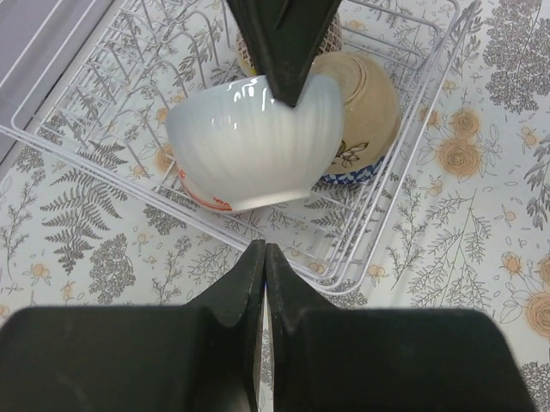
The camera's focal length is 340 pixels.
### From the camera's point of view, which is nearer: pixel [193, 52] or pixel [283, 221]?
Pixel [283, 221].

### Can you tell how far pixel [47, 27] is from the camera?
16.0 in.

### which one closer to camera, pixel [68, 117] or pixel [530, 311]?
Pixel [530, 311].

### Work out how far pixel [68, 117] is from pixel [530, 311].
21.6 in.

### Please tell me the depth of pixel [473, 95] as seen from the camera.
14.6 in.

